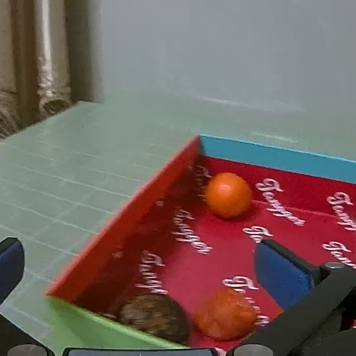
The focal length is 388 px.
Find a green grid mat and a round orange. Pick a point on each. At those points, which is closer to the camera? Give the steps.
Green grid mat: at (17, 176), depth ≈ 40.2 cm
Round orange: at (227, 195), depth ≈ 30.9 cm
Compare the depths: 30.9 < 40.2
Answer: round orange
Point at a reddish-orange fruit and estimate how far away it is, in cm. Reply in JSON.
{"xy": [226, 315], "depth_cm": 19.9}
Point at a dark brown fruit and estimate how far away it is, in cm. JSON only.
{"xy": [154, 315], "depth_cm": 19.0}
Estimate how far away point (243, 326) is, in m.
0.196
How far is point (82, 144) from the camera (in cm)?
48.8
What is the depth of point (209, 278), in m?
0.254
